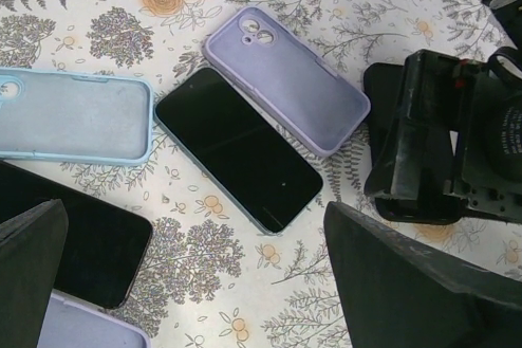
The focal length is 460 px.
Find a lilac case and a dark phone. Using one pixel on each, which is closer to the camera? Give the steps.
Lilac case: at (276, 70), depth ≈ 41.8 cm
Dark phone: at (257, 166), depth ≈ 37.7 cm
Compare the depths: 37.7 < 41.8
Answer: dark phone
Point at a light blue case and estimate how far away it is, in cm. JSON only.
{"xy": [49, 115], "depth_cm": 36.9}
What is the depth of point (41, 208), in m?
0.134
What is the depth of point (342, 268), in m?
0.129
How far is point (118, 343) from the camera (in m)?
0.318
